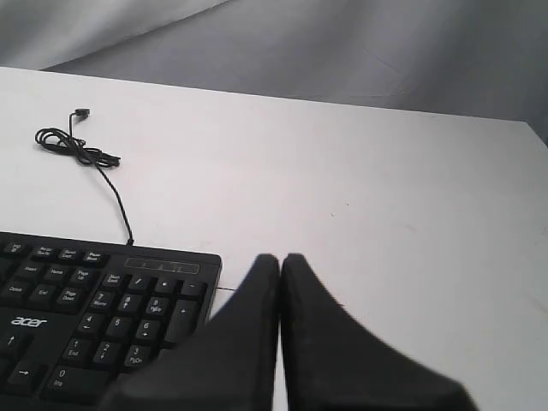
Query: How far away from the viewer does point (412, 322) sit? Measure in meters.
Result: Close to 0.330 meters.
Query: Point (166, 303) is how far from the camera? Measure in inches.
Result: Its depth is about 11.8 inches.
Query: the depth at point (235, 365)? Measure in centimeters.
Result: Approximately 6.2 centimeters.
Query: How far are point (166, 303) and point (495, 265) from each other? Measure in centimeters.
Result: Around 29.1 centimeters, point to point.
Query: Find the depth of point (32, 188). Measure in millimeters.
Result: Roughly 434 millimeters.
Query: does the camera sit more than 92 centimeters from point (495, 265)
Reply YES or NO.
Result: NO
